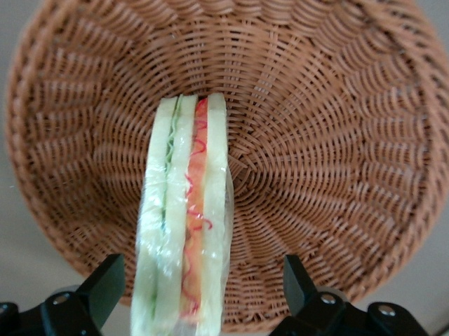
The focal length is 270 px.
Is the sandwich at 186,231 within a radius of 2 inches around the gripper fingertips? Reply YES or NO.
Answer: YES
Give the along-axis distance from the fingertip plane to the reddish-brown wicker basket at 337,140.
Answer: 5.7 centimetres
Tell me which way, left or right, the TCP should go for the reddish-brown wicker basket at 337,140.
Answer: right
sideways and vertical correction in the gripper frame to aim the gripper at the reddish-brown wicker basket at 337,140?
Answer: 9.8 centimetres right, then 6.8 centimetres up
